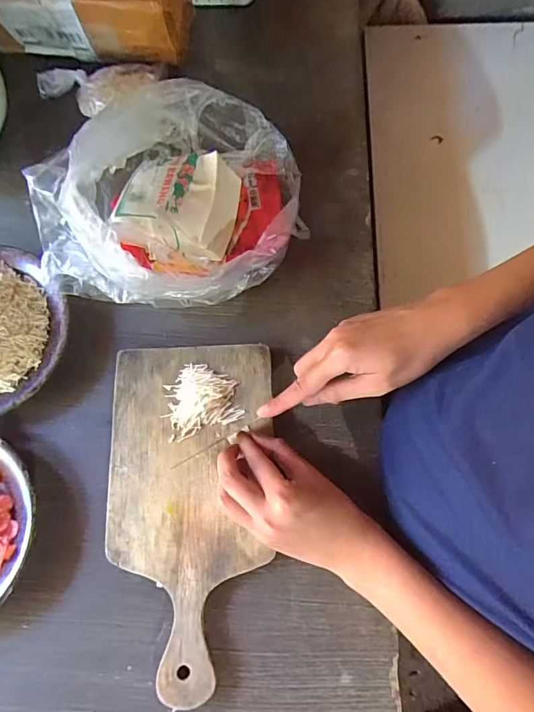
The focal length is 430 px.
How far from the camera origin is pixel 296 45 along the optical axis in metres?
0.550

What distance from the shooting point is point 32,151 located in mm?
552

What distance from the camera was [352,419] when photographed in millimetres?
434

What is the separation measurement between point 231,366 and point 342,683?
304 mm

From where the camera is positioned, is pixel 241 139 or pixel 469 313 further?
pixel 241 139

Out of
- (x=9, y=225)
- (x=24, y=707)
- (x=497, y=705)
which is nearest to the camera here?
(x=497, y=705)

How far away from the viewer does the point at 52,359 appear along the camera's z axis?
1.404ft

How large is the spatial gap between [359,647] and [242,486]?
18.4cm

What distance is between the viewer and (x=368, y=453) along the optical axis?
1.389 feet

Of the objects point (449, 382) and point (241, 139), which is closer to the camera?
point (449, 382)

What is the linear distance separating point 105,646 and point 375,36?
886mm

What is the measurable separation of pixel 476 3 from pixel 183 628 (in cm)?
96.8

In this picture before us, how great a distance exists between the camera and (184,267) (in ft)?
1.482

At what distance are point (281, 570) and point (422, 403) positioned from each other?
0.659 ft

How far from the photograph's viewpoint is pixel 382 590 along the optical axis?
1.127 ft

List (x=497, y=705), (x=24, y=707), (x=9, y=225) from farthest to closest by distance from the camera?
(x=9, y=225) → (x=24, y=707) → (x=497, y=705)

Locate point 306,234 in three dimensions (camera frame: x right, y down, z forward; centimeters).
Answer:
(4.2, -12.9, 46.8)

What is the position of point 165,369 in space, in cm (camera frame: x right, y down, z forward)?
(-10.4, 1.5, 43.5)

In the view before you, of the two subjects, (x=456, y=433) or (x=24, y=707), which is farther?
(x=24, y=707)

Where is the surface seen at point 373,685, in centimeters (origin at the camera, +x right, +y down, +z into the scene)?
(9.3, 28.8, 36.3)

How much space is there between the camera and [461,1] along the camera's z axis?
28.47 inches

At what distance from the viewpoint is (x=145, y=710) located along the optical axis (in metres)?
0.355

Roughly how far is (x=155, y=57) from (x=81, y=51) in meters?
0.097
